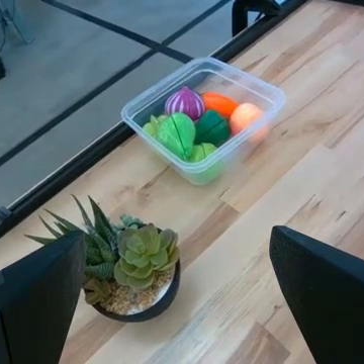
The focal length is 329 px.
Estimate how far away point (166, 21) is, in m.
2.49
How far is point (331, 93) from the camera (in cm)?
48.3
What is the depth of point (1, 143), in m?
2.09
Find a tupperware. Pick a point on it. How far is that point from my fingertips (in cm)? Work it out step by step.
Where the fingertips would meet: at (176, 242), depth ≈ 11.0 cm
Tupperware: at (203, 115), depth ≈ 45.2 cm
Forward = object depth - fingertip depth = 45.2 - 11.0 = 34.2 cm
Right of the fingertips ≈ 7.0 cm
Down from the fingertips ≈ -11.5 cm
Total distance = sqrt(forward^2 + right^2 + down^2) = sqrt(34.2^2 + 7.0^2 + (-11.5)^2) = 36.8 cm
